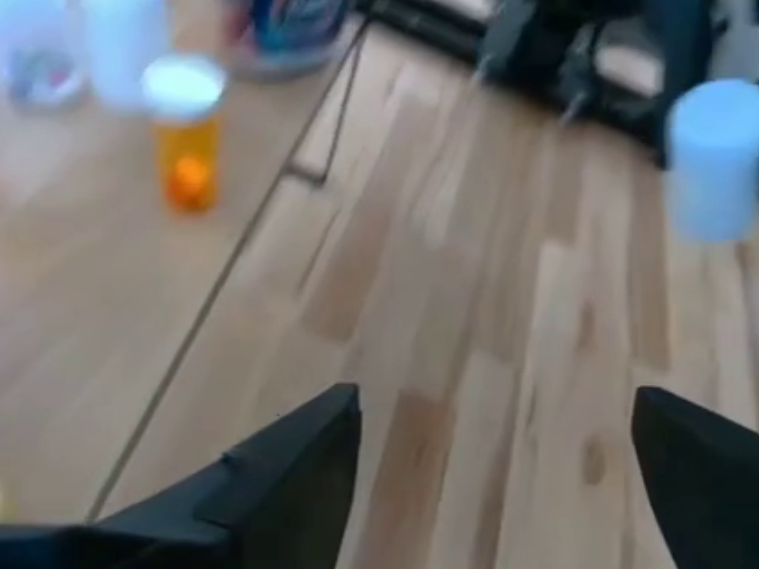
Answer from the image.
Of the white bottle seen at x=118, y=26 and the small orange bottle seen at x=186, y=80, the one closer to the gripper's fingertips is the small orange bottle.
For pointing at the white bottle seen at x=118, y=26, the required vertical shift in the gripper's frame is up.
